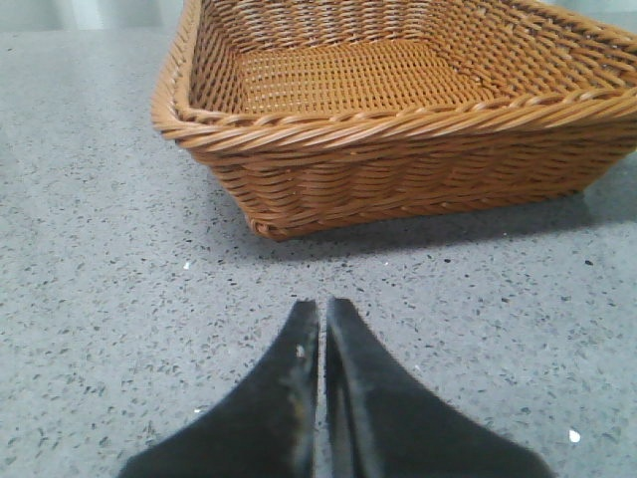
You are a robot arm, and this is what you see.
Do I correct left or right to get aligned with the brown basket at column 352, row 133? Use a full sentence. Relative to my fingers, the brown basket at column 352, row 133 is on my right.
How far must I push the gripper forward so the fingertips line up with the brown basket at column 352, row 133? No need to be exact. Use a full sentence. Depth-wise, along the approach, the brown basket at column 352, row 133 lies in front of the fingers by 7 cm.
